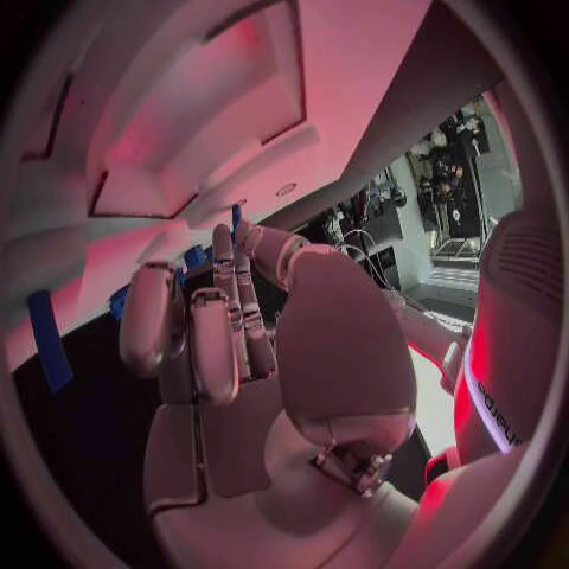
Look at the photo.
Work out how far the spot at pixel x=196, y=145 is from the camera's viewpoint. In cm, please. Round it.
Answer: 4 centimetres
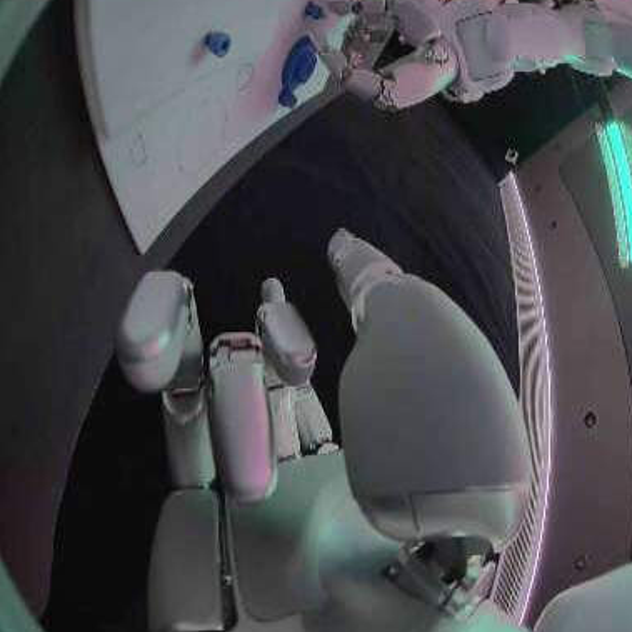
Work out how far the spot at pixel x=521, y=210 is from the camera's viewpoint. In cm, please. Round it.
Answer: 192 centimetres
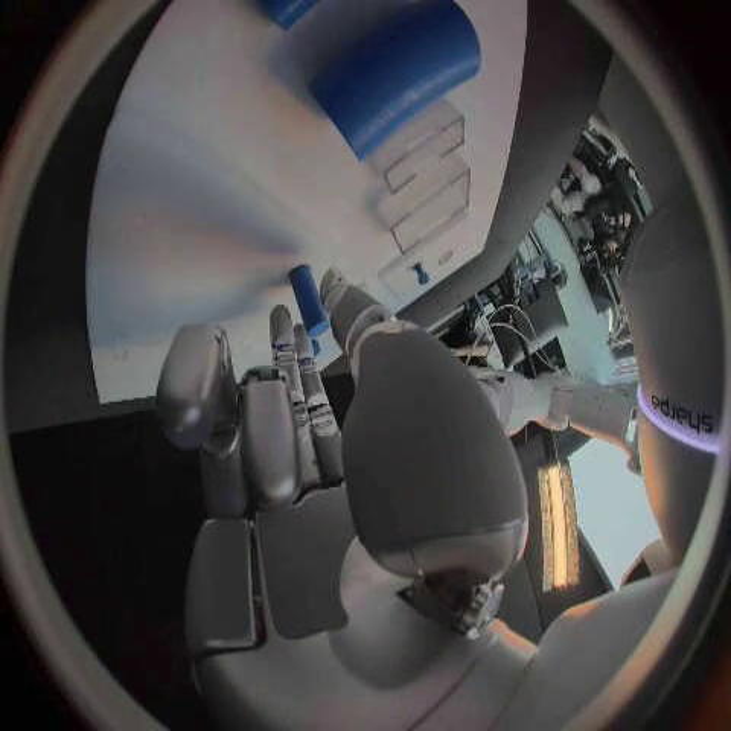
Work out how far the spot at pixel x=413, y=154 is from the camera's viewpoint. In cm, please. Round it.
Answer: 9 centimetres
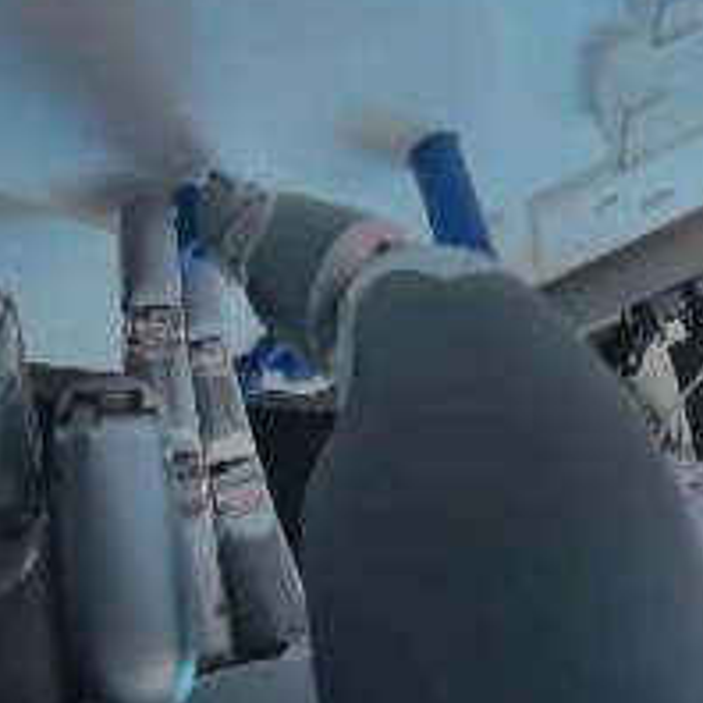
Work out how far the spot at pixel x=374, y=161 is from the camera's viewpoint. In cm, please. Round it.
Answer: 15 centimetres
